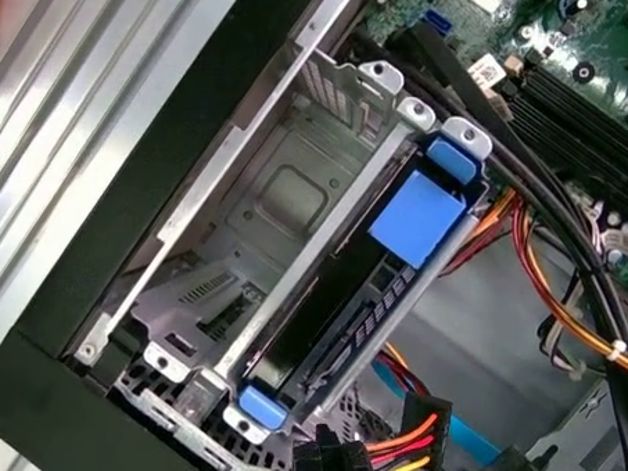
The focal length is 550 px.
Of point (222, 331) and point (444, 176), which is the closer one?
point (444, 176)

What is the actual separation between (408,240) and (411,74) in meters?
0.107

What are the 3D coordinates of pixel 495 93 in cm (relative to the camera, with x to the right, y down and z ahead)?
(9.9, -7.7, 30.0)

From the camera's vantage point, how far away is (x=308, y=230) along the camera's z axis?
34.1 cm

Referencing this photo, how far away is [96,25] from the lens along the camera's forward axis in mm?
346

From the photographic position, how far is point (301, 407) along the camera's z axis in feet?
0.650

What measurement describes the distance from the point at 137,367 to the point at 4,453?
259 mm

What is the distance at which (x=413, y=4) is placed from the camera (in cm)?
31.4

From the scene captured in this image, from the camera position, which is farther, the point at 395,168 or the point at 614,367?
the point at 614,367

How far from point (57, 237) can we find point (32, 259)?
0.024 m

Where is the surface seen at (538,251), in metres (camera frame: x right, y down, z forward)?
(0.135, 0.010, 0.332)

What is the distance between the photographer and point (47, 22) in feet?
1.143

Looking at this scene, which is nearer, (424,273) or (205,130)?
(205,130)

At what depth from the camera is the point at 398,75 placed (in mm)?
178

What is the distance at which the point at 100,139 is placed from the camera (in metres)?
0.351

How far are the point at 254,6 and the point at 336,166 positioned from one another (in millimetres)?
178

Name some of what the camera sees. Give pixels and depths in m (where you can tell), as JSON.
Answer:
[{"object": "disk", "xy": [355, 299], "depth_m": 0.189}, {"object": "cables", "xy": [415, 430]}]

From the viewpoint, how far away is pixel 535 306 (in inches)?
13.39
